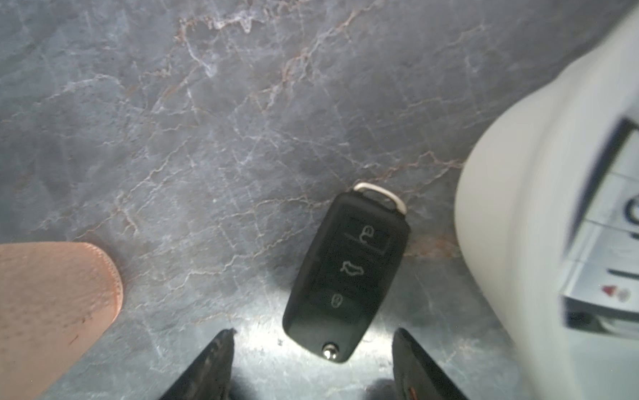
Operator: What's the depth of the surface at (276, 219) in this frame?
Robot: Approx. 114 millimetres.
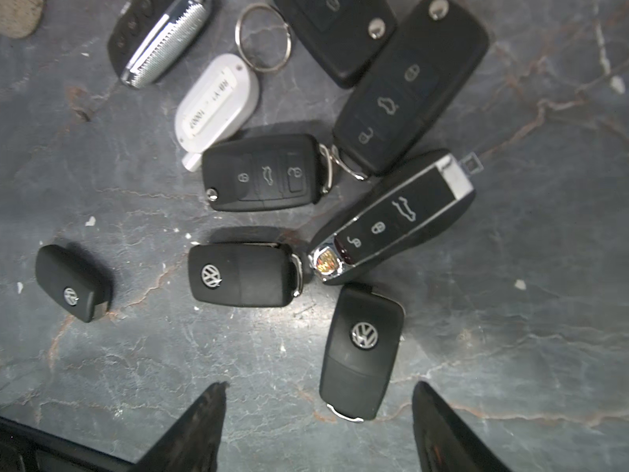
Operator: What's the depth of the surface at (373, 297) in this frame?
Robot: Approx. 122 millimetres.
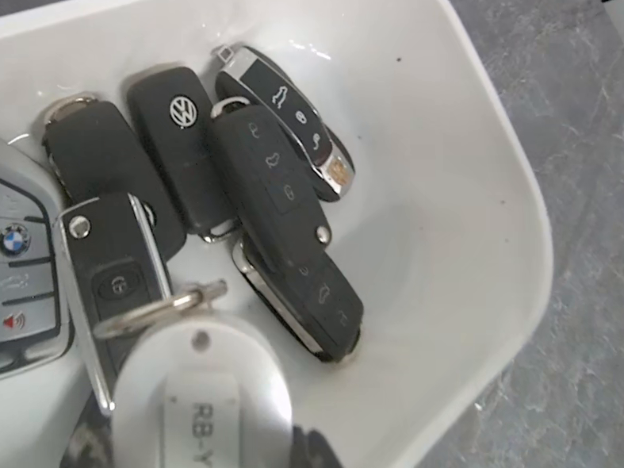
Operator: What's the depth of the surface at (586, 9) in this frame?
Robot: Approx. 434 millimetres.
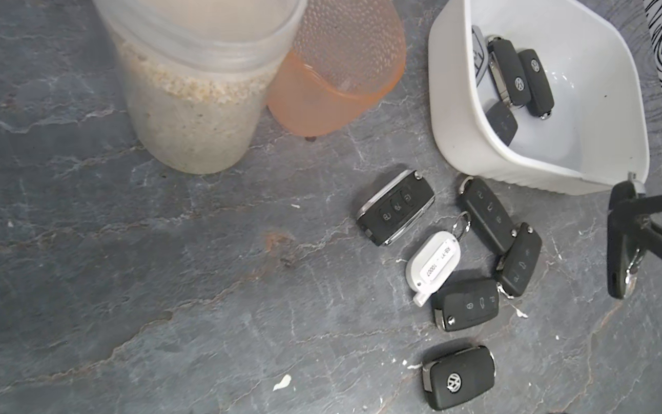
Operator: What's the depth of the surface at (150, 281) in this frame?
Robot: Approx. 200 millimetres.
